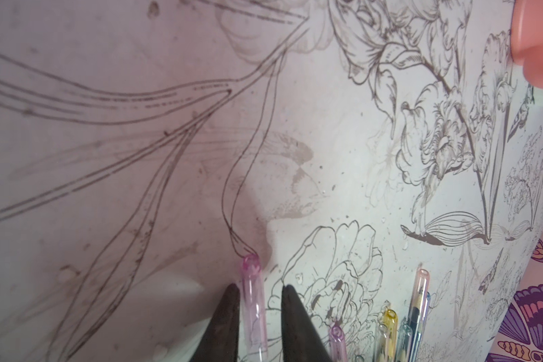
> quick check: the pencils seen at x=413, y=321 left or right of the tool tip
right
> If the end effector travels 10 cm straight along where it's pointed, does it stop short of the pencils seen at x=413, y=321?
no
